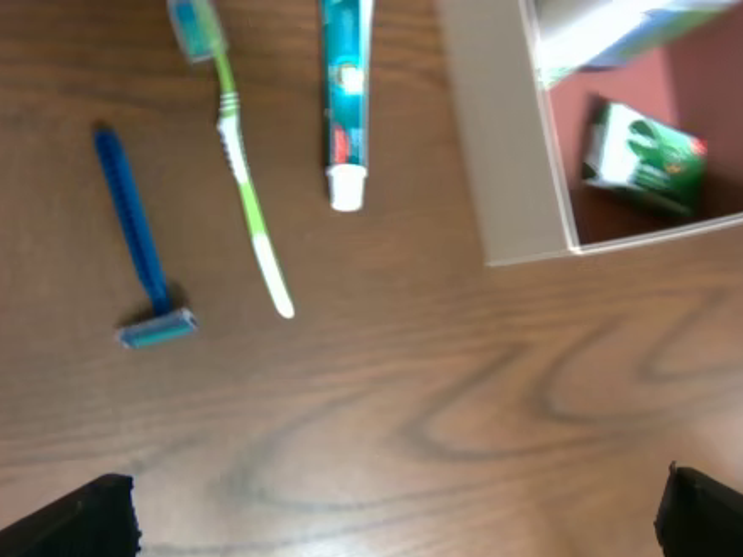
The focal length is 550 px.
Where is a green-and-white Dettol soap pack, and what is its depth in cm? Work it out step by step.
Position in the image: (643, 159)
Edges: (631, 199), (662, 124)
Apparent size = sqrt((662 - 631)**2 + (199 - 124)**2) = 81 px
True size ~ 5.5 cm
Depth = focal length * true size / apparent size = 550 * 5.5 / 81 = 37.3 cm
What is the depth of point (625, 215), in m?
0.41
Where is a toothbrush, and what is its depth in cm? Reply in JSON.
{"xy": [200, 34], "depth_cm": 30.3}
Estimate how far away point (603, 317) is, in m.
0.40
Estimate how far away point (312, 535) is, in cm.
33.3
